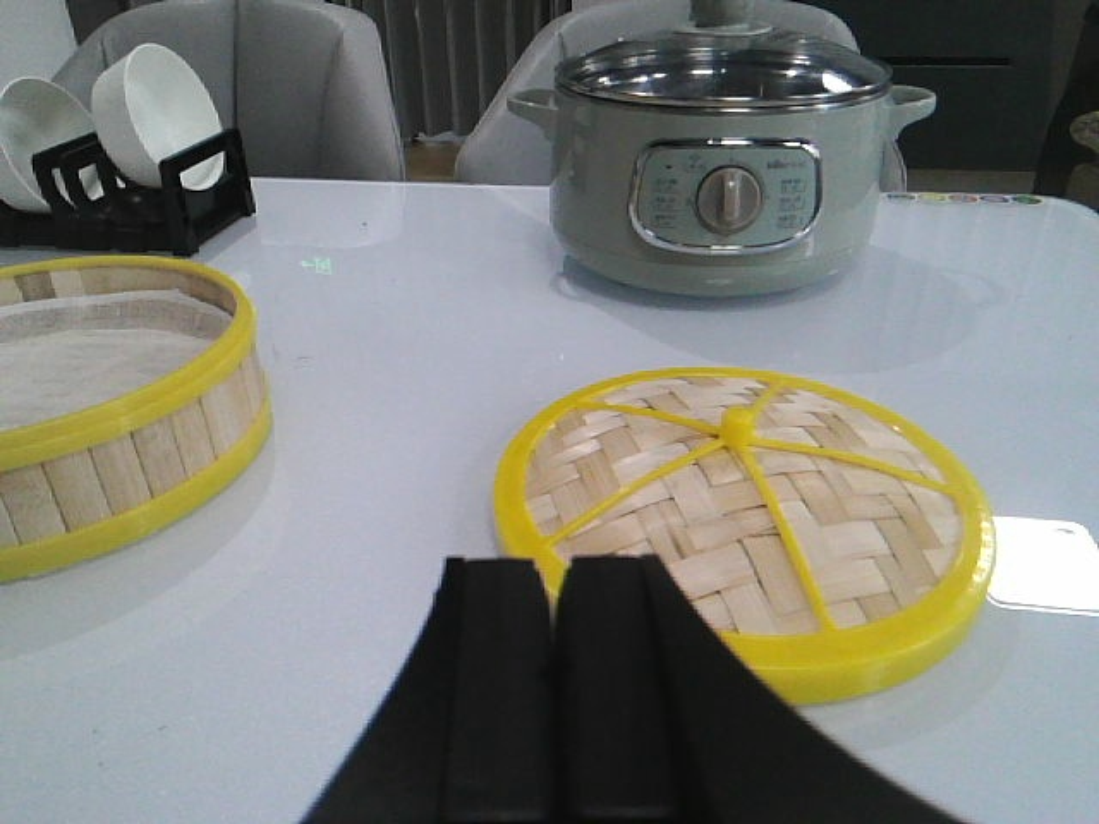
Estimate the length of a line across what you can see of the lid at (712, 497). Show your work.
True size: about 21.5 cm
Edges: (534, 417), (973, 616)
Size in pixels = sqrt((973 - 534)^2 + (616 - 417)^2) = 482 px
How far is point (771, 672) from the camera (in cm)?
29.1
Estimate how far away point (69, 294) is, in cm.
51.7
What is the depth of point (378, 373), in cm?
52.3
